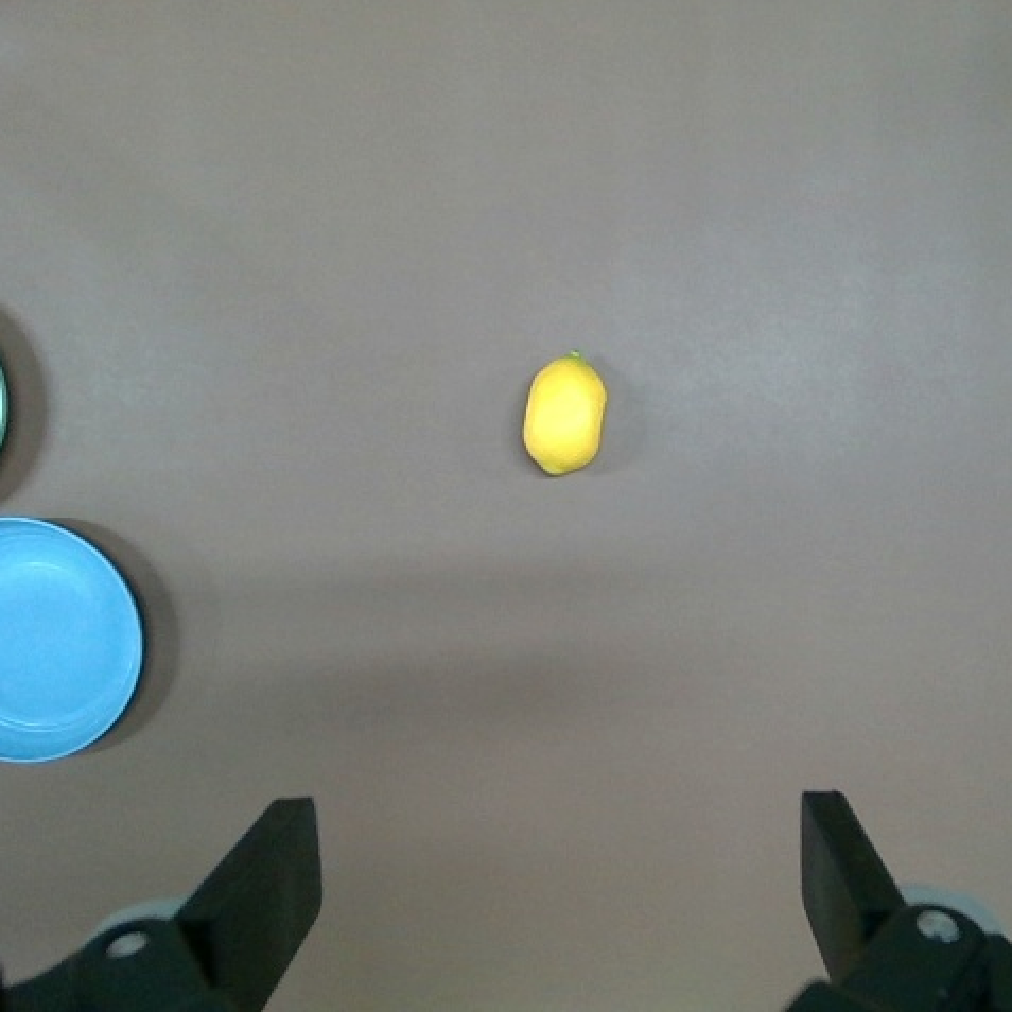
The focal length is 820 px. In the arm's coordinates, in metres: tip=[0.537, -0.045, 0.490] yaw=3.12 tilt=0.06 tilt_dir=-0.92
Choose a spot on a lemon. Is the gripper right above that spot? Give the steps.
Lemon: at (565, 406)
Where the gripper would land: (620, 539)
Gap right in the image ≈ -0.036 m
Gap up in the image ≈ 0.102 m
Image right, in the arm's axes = (cos(yaw), sin(yaw)) = (cos(3.12), sin(3.12)) = (-1.000, 0.022)
Image up, in the arm's axes = (-sin(yaw), cos(yaw)) = (-0.022, -1.000)
Move = gap right × image right + gap up × image up = -0.036 × (-1.000, 0.022) + 0.102 × (-0.022, -1.000) = (0.034, -0.103) m
Target = tip + move = (0.537, -0.045) + (0.034, -0.103) = (0.571, -0.148) m
Length of the move = √(0.034² + (-0.103)²) = 0.108 m
Lined up (within 0.02 m)? 0.108 ≥ 0.02, so no
